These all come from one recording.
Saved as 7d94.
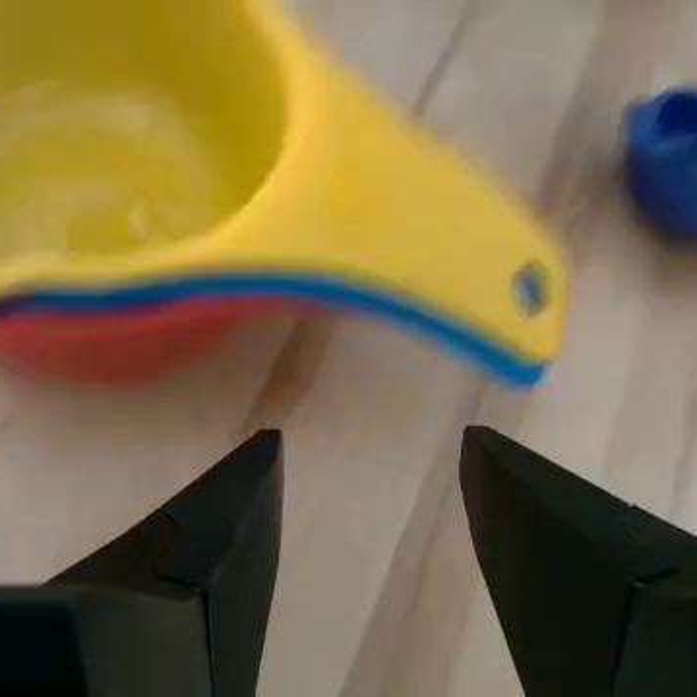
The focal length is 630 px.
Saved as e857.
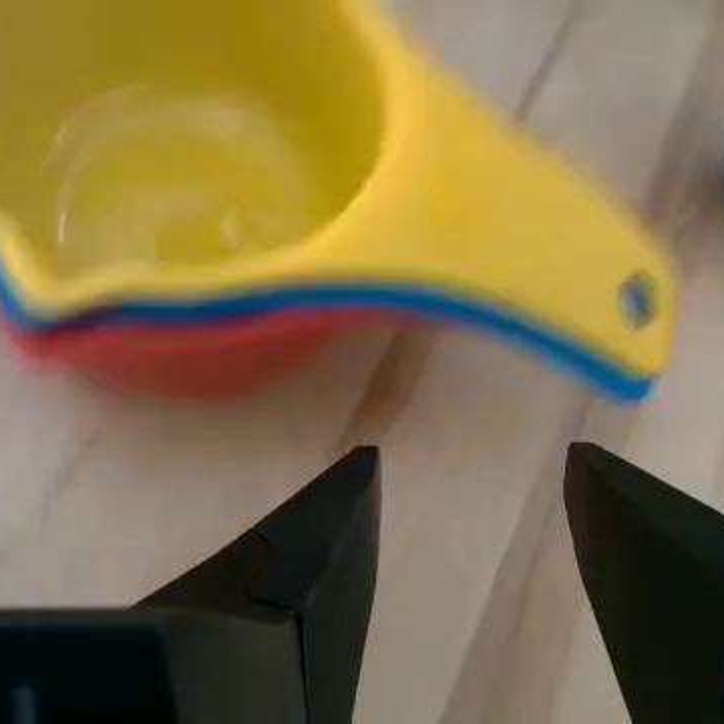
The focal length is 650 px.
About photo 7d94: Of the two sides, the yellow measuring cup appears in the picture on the left.
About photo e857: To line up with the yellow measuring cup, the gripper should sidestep left.
